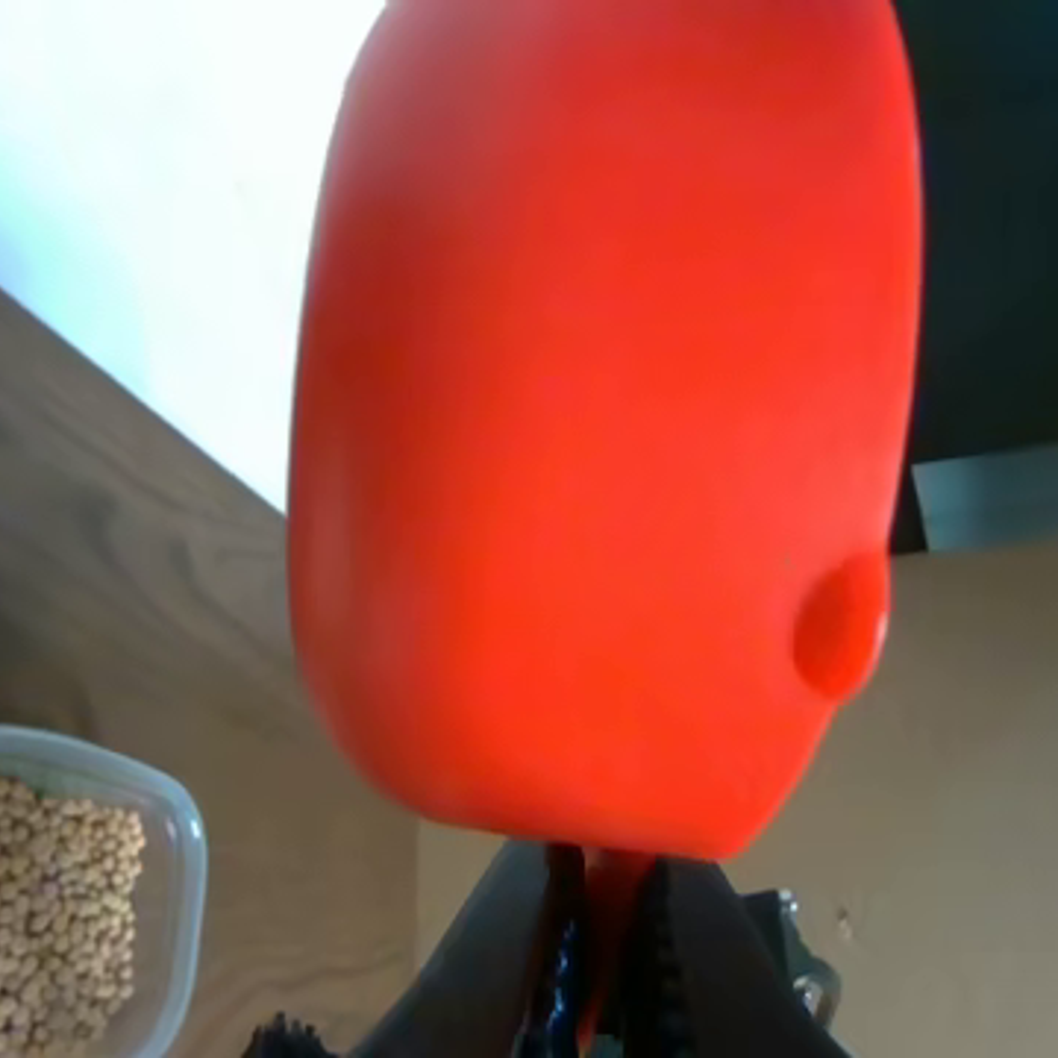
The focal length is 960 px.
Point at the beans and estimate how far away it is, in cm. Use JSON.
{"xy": [7, 886], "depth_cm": 33.6}
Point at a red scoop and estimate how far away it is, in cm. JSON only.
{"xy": [609, 415], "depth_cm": 7.4}
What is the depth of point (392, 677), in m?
0.077
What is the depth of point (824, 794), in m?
0.747
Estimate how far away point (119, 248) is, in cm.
43.0
